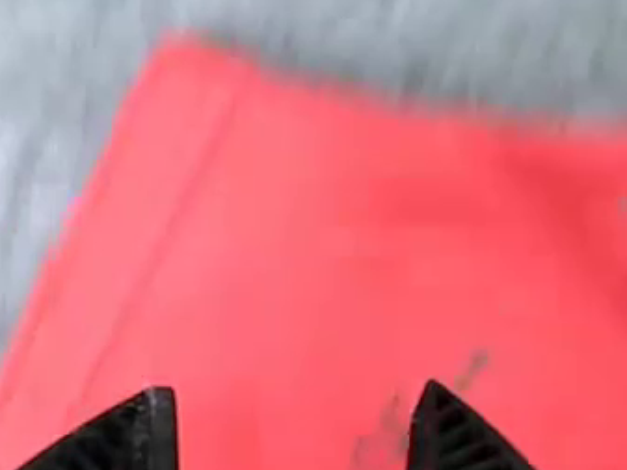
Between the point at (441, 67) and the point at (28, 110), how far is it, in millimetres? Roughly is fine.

Around 88 mm, point to point.

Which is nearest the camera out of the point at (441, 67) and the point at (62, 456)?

The point at (62, 456), I think.

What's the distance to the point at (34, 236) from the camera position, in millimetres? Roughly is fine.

Roughly 192 mm from the viewpoint.

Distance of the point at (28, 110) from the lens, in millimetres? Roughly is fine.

Roughly 179 mm.

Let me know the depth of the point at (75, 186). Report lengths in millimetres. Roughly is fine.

Roughly 187 mm.

